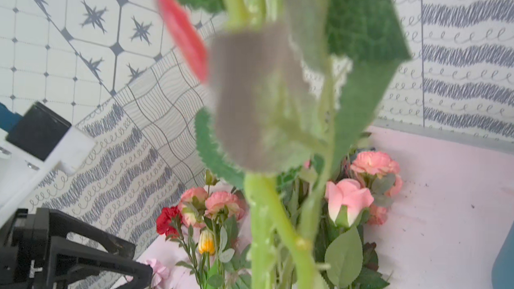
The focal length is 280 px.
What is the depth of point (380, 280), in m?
0.341
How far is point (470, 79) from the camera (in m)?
0.411
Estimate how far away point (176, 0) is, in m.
0.062
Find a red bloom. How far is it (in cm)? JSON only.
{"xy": [169, 213], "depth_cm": 55.6}
